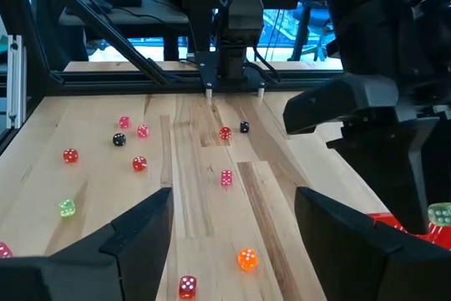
With pixel columns counted from the left edge, is the small green die at (443, 211)'s column minus the centre column positive or negative?
Positive.
Suppose a pointer is wrongly resting on the black die at (119, 139) instead of the small green die at (443, 211). To fix it, should it slide left or right in the picture?
Right.
To tow the red die at (0, 247) farther from the black die at (119, 139), which way should the robot drag it, left or right?
Left.
Picture a shutter sliding up over the image from the bottom. Which gets covered first: the orange die at (246, 257) or the small green die at (443, 211)?
The orange die.
To make the red die at (0, 247)'s bounding box enclose the orange die at (246, 257) as well, do you extend it on the right or left side?
Right.
